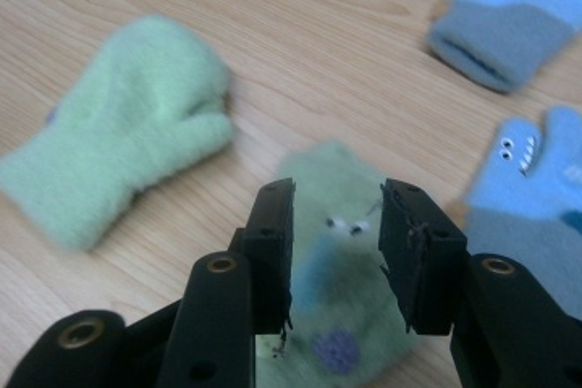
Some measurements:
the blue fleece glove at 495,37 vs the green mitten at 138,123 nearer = The green mitten
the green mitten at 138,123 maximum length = 11 cm
